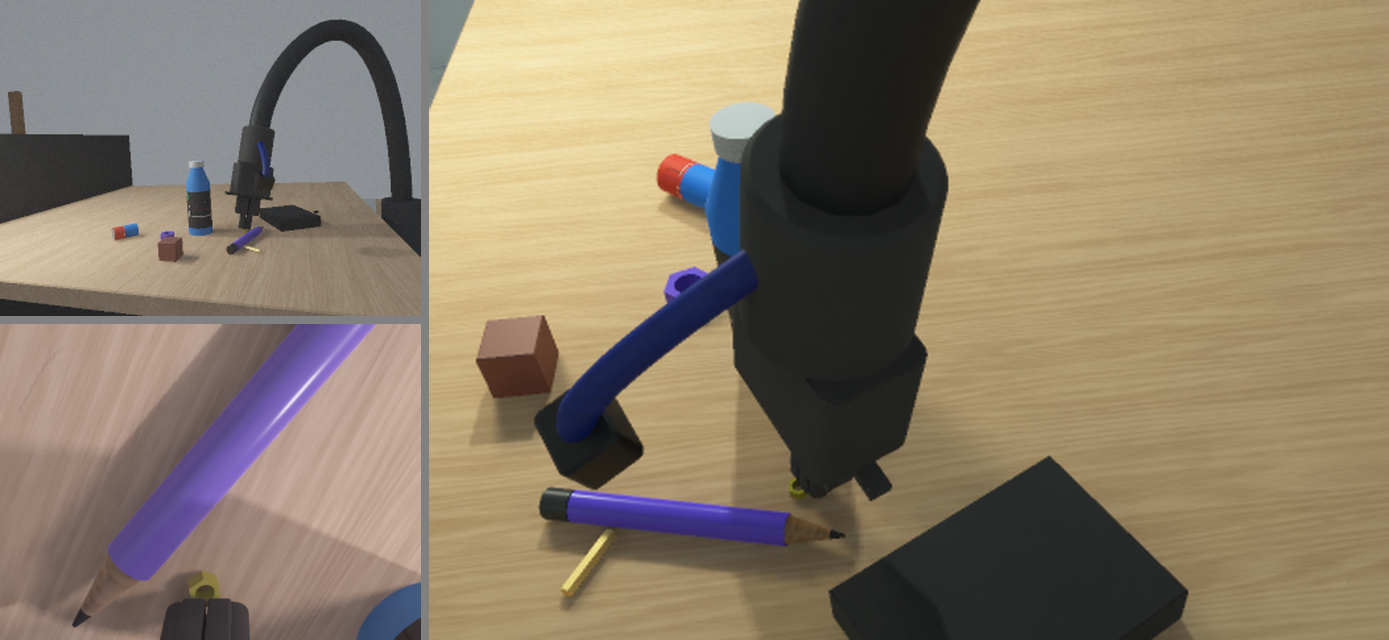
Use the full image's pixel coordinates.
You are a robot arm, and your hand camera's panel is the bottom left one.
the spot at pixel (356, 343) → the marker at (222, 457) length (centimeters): 4.4
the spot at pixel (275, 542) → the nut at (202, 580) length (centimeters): 2.7
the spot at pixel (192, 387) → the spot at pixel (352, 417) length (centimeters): 5.0
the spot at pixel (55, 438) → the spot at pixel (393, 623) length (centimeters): 13.0
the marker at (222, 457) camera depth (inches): 3.7
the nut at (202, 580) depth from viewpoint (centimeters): 11.9
